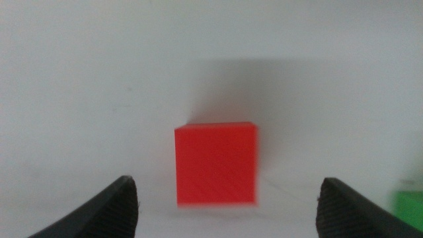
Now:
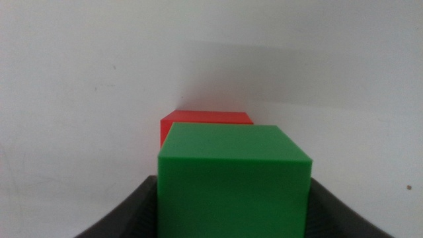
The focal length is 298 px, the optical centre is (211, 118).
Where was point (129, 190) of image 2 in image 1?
[148, 201]
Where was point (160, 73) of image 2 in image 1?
[172, 92]
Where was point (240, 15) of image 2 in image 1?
[238, 37]
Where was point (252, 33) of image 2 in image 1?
[249, 51]
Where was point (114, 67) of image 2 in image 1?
[131, 89]
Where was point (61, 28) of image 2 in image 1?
[84, 59]
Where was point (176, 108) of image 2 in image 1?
[188, 122]
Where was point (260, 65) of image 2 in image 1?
[259, 78]
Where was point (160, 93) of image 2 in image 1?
[172, 109]
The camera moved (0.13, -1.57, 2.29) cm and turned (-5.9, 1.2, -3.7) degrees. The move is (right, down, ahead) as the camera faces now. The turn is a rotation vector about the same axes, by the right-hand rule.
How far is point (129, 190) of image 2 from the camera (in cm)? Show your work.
Same point in image 1: (148, 201)
Lens distortion: small
Corrected for the turn = (148, 201) rotated by (5.9, -1.2, 3.7) degrees = (139, 165)
Parallax in y = 165 − 190 = -25 px
Pixels from centre = 165 − 118 = 47 px
Depth = (focal length × move down − pixels from centre × move ahead) / parallax = (298 × (-1.57) − 47 × 2.29) / (-25) = (-467.86 − 107.63) / (-25) = -575.49 / (-25) = 23.0 cm
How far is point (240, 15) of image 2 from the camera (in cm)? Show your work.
Same point in image 1: (238, 37)
Lens distortion: small
Corrected for the turn = (238, 37) rotated by (5.9, -1.2, 3.7) degrees = (239, 5)
Parallax in y = 5 − 15 = -10 px
Pixels from centre = 5 − 118 = -113 px
Depth = (focal length × move down − pixels from centre × move ahead) / parallax = (298 × (-1.57) − (-113) × 2.29) / (-10) = (-467.86 − (-258.77)) / (-10) = -209.09 / (-10) = 20.9 cm
